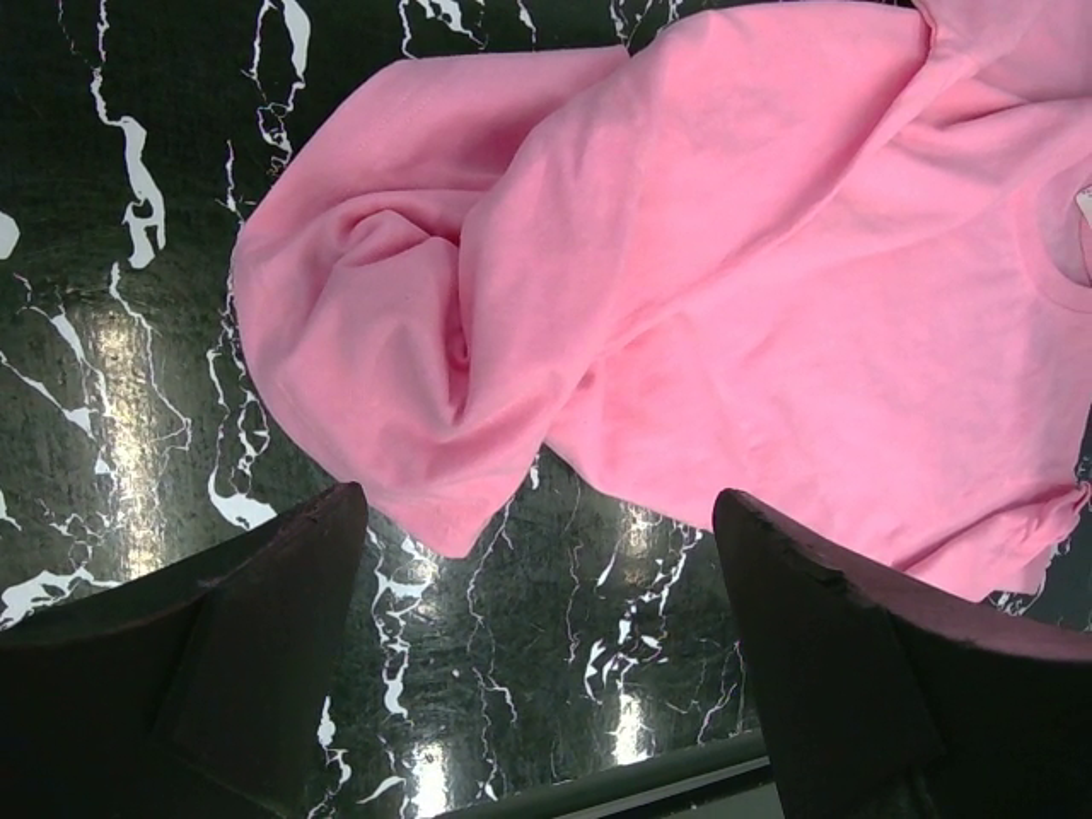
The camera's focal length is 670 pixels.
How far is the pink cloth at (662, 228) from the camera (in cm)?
30.0
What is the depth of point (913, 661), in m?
0.070
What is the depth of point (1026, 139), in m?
0.358
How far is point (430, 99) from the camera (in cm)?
25.9
